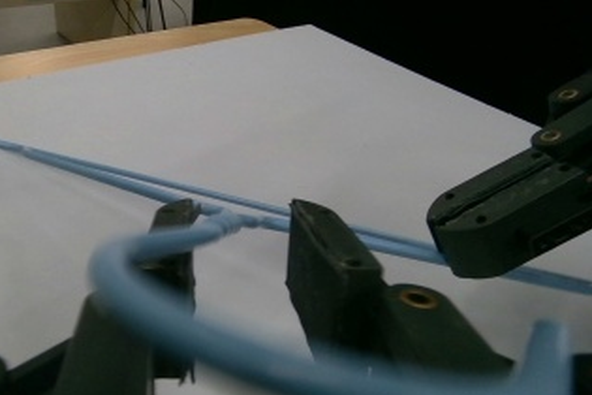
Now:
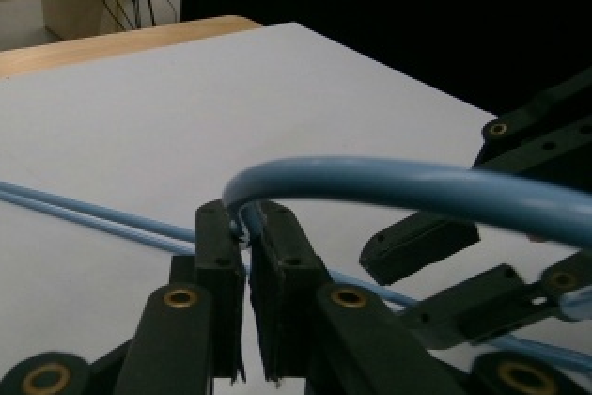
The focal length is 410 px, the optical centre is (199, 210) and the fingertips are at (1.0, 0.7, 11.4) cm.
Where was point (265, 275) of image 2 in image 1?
[322, 275]
